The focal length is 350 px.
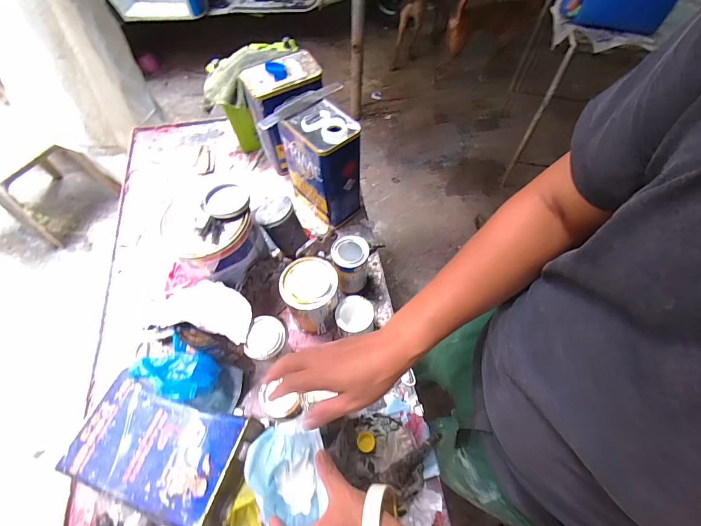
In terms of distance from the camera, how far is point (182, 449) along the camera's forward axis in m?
0.52

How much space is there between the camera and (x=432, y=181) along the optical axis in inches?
75.70

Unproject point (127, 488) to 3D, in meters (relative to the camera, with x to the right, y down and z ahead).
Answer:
(-0.318, 0.321, 0.499)

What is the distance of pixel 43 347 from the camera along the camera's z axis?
1.46 m

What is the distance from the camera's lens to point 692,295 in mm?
211

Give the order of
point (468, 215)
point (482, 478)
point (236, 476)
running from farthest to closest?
point (468, 215) > point (236, 476) > point (482, 478)

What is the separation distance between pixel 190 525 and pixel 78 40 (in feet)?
4.51

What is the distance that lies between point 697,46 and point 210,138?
3.471ft

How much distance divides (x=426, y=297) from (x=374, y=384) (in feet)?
0.37

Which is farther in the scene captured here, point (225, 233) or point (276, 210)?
point (276, 210)

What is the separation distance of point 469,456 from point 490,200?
150.9cm

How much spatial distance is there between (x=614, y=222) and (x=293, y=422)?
434 mm

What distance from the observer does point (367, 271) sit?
797 mm

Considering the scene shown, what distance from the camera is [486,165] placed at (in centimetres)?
195.4

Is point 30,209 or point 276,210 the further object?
point 30,209

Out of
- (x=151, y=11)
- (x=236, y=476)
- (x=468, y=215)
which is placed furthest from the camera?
(x=151, y=11)

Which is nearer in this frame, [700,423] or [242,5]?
[700,423]

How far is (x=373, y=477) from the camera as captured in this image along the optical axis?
580 mm

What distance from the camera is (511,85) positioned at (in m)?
2.09

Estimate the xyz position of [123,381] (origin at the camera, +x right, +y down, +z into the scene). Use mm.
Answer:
(-374, 195, 578)

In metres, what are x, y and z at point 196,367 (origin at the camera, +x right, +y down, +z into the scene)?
(-0.255, 0.172, 0.580)

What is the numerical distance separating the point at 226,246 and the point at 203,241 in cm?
4.3

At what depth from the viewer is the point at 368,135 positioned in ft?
6.86
